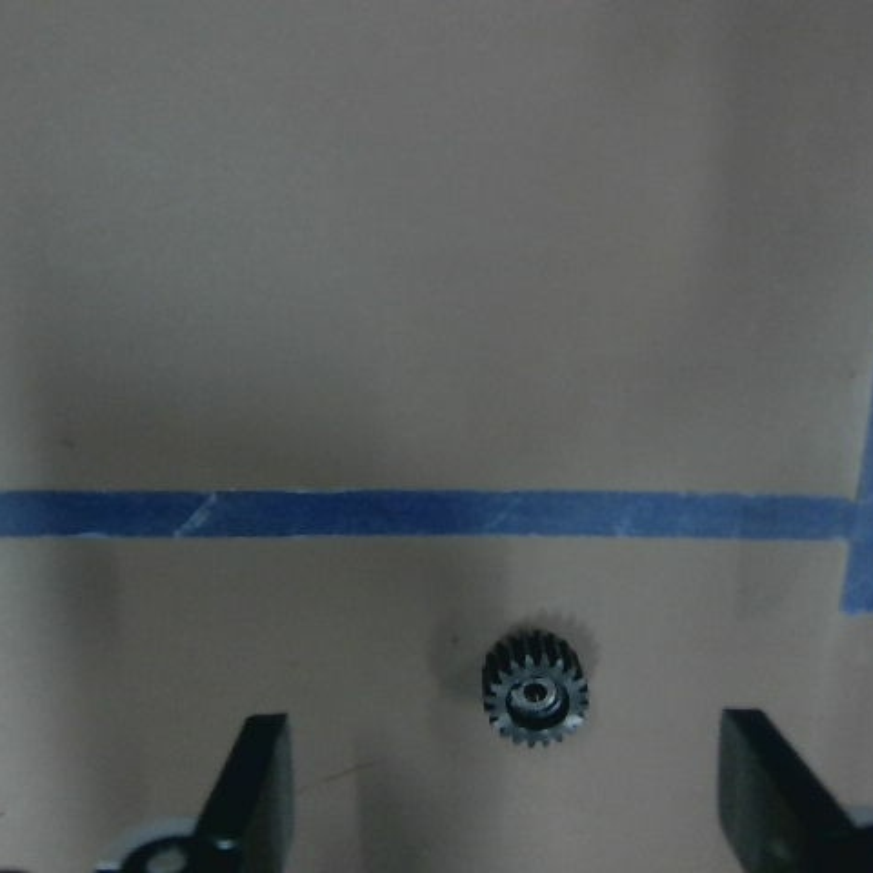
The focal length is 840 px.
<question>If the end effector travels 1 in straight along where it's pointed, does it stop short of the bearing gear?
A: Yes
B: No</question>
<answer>B</answer>
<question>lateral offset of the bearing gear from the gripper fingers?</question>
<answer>0.3 in to the right.</answer>
